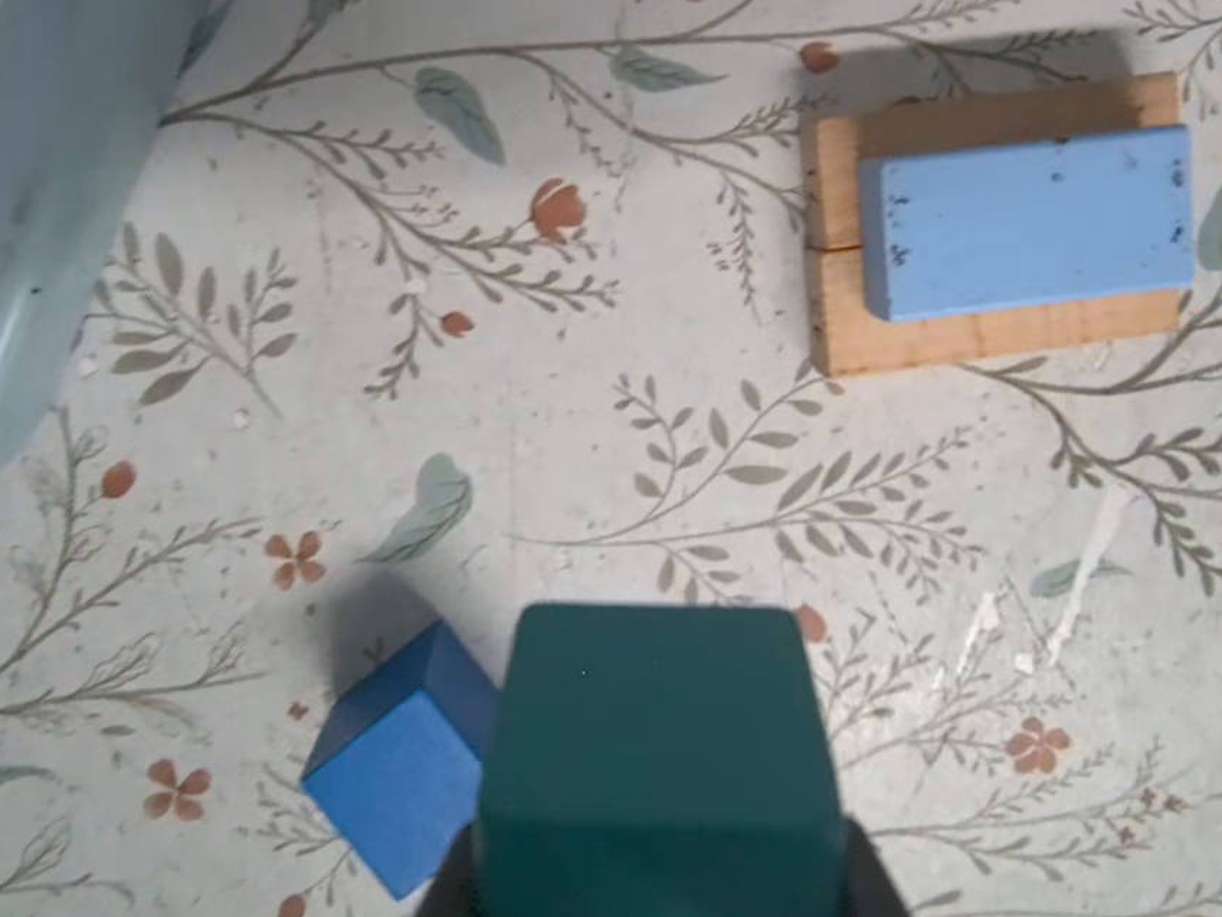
Q1. In comparison with the teal cube at (657, 788), is the light blue block at (1012, 225) positioned left or right in the photo?
A1. right

Q2. The teal cube at (657, 788) is the target. Does the light blue block at (1012, 225) need to go farther from the camera or closer to it to reach it? Answer with one word.
A2. closer

Q3. To end up at the light blue block at (1012, 225), should the dark blue block at (397, 752) be nudged left or right?
A3. right

Q4. To put the dark blue block at (397, 752) at the light blue block at (1012, 225), which way in the frame must it move? Answer with up or down.
A4. up

Q5. In the image, to move the teal cube at (657, 788) to the light blue block at (1012, 225), is the direction down or up?
A5. up

